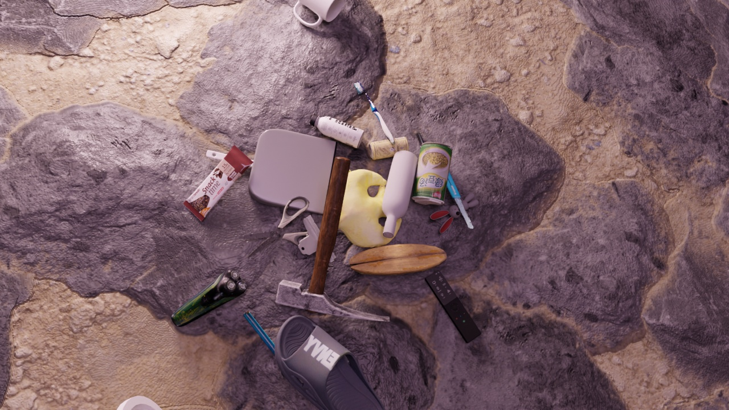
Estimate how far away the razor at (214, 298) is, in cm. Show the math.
Edges: (171, 320), (244, 281)
Real size across the line of sight ≈ 15.3 cm
Apparent size = √((244 − 171)² + (320 − 281)²) = 83 px
Focal length ≈ 520 px
Distance = focal length × real size ÷ apparent size = 520 × 15.3 ÷ 83 = 95.9 cm
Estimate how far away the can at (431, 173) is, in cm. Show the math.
Edges: (436, 142), (426, 205)
Real size across the line of sight ≈ 13.0 cm
Apparent size = √((436 − 426)² + (205 − 142)²) = 64 px
Distance = focal length × real size ÷ apparent size = 520 × 13.0 ÷ 64 = 105.6 cm
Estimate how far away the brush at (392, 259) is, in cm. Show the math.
Edges: (349, 262), (447, 256)
Real size across the line of sight ≈ 19.4 cm
Apparent size = √((447 − 349)² + (262 − 256)²) = 98 px
Distance = focal length × real size ÷ apparent size = 520 × 19.4 ÷ 98 = 102.9 cm
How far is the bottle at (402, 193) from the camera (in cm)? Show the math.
Edges: (406, 150), (388, 237)
Real size across the line of sight ≈ 18.0 cm
Apparent size = √((406 − 388)² + (237 − 150)²) = 89 px
Distance = focal length × real size ÷ apparent size = 520 × 18.0 ÷ 89 = 105.2 cm
